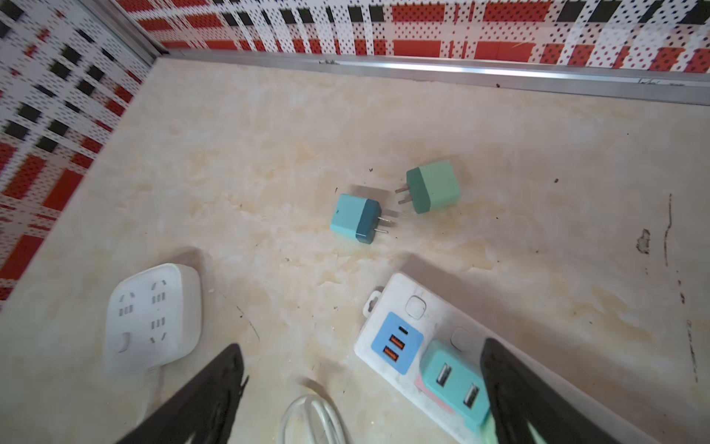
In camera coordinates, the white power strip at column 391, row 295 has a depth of 22.2cm.
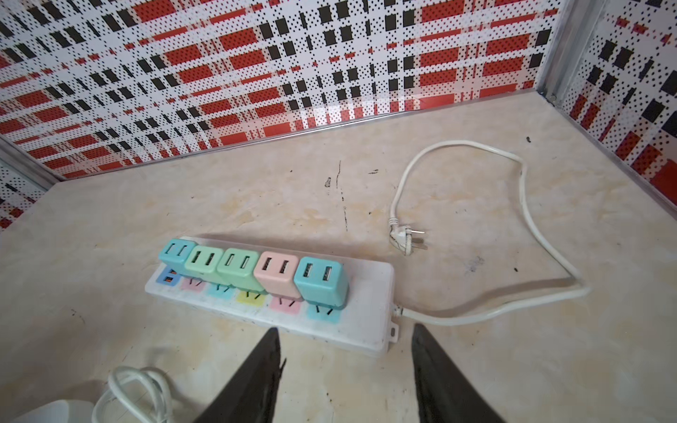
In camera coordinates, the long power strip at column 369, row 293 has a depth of 22.8cm.
